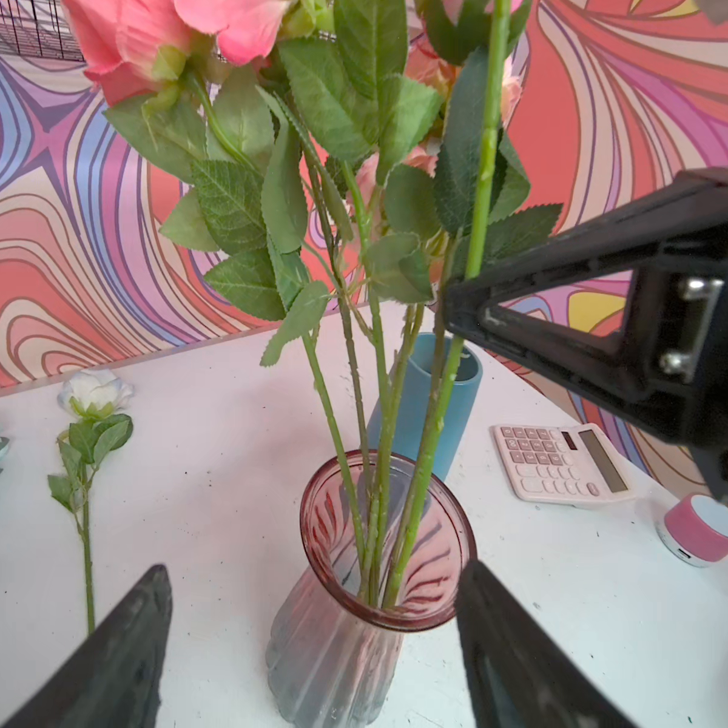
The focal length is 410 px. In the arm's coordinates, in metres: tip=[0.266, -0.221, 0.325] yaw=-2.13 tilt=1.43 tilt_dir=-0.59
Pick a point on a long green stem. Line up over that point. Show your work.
Long green stem: pixel (503, 28)
Going straight down, the gripper lands: below the picture
Error right in the picture ≈ 0.050 m
Error up in the picture ≈ 0.129 m
Picture right, in the arm's axes = (cos(yaw), sin(yaw)) = (cos(-2.13), sin(-2.13)) = (-0.531, -0.848)
Picture up, in the arm's axes = (-sin(yaw), cos(yaw)) = (0.848, -0.531)
Move = error right · picture right + error up · picture up = 0.050 · (-0.531, -0.848) + 0.129 · (0.848, -0.531) = (0.083, -0.111) m
New position = tip + move = (0.266, -0.221) + (0.083, -0.111) = (0.349, -0.332) m
Length of the move = √(0.083² + (-0.111)²) = 0.139 m
Lined up already (within 0.02 m)? 0.139 ≥ 0.02, so no
